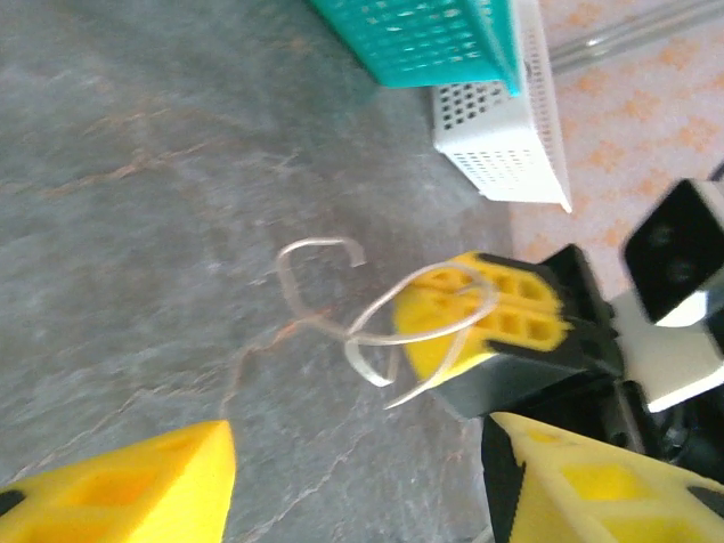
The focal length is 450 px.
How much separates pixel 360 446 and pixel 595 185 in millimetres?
668

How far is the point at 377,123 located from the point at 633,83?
61.4cm

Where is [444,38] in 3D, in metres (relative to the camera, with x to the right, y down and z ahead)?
(0.056, -0.160, 0.306)

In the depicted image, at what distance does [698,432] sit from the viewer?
21.0cm

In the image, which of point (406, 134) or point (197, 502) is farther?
point (406, 134)

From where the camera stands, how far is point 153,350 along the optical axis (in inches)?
6.56

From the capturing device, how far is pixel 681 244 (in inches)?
6.12

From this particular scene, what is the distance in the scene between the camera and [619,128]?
74.9 centimetres

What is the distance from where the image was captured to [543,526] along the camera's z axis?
61mm

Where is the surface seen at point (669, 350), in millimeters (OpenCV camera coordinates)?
(118, 31, 172)

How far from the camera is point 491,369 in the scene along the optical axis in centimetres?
16.2

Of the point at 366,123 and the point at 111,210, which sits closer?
the point at 111,210

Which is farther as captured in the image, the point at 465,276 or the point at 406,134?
the point at 406,134

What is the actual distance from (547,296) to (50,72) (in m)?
0.20

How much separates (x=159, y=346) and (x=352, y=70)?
26.1cm

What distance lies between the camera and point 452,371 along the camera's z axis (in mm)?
165

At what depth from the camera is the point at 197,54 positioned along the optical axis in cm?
20.8
